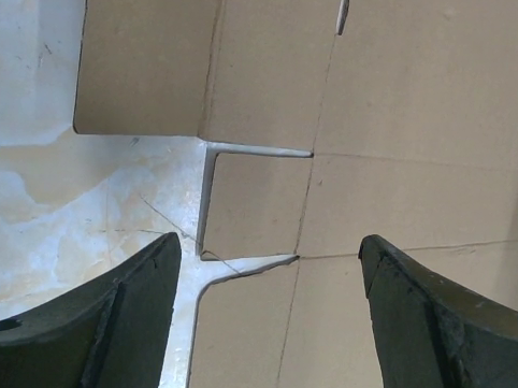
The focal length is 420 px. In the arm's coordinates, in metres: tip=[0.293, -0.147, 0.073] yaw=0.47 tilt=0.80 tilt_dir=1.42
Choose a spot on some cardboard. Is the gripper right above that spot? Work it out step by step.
Cardboard: at (257, 191)
Spot straight below the gripper: (211, 205)
Error right in the picture ≈ 0.025 m
Error up in the picture ≈ 0.003 m
Picture right, in the arm's axes = (cos(yaw), sin(yaw)) = (cos(0.47), sin(0.47)) = (0.892, 0.453)
Picture up, in the arm's axes = (-sin(yaw), cos(yaw)) = (-0.453, 0.892)
Move = error right * picture right + error up * picture up = 0.025 * (0.892, 0.453) + 0.003 * (-0.453, 0.892) = (0.021, 0.014) m
Goal = tip + move = (0.293, -0.147) + (0.021, 0.014) = (0.314, -0.133) m
Length of the move = sqrt(0.021^2 + 0.014^2) = 0.025 m
Lined up (within 0.02 m)? 0.025 >= 0.02, so no
